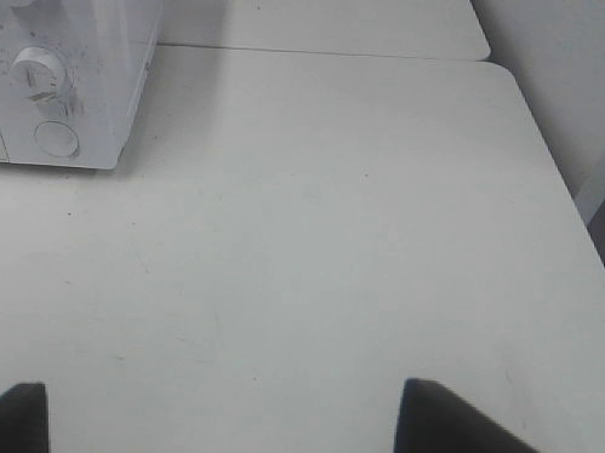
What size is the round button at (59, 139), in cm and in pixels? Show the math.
Real size ≈ 3.6 cm
Edge pixels: (35, 139), (78, 139)
Apparent size = 78 - 35 = 43 px
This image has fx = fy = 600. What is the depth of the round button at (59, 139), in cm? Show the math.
Depth = focal length · real size / apparent size = 600 · 3.6 / 43 = 50.2 cm
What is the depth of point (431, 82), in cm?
66.3
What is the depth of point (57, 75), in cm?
44.5
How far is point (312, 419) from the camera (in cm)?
39.0
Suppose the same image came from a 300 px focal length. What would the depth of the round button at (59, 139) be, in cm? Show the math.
Depth = focal length · real size / apparent size = 300 · 3.6 / 43 = 25.1 cm
